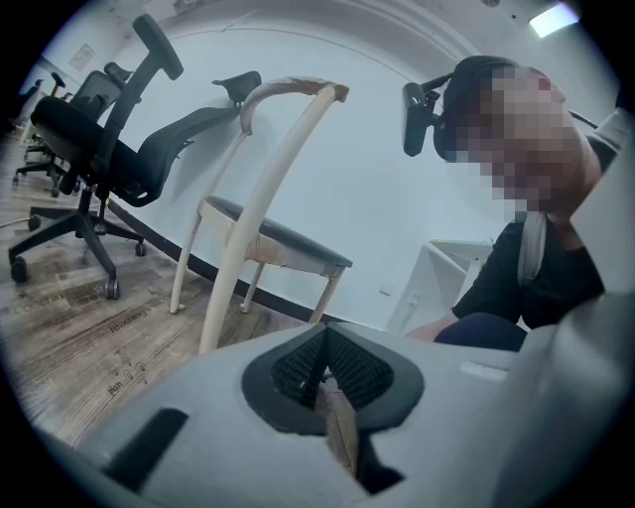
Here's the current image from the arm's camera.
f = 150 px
Q: distance between the spot at pixel (294, 218) and the spot at pixel (190, 202)?
A: 60.8 centimeters
B: 13.1 centimeters
C: 6.1 centimeters
D: 28.2 centimeters
Answer:
A
Estimate depth: the whole chair at (263, 233).
A: 35.4 centimeters
B: 19.5 centimeters
C: 10.8 centimeters
Answer:
B
Tell me the distance between the camera and the spot at pixel (294, 218).
A: 131.7 centimeters
B: 76.4 centimeters
C: 227.0 centimeters
D: 44.3 centimeters
Answer:
B
what depth is the spot at pixel (342, 252) at
A: 81.8 centimeters
B: 43.9 centimeters
C: 23.6 centimeters
D: 12.7 centimeters
Answer:
A
In terms of depth, which comes first from the camera: the spot at pixel (298, 167) or the spot at pixel (233, 245)?
A: the spot at pixel (298, 167)
B: the spot at pixel (233, 245)
Answer:
B
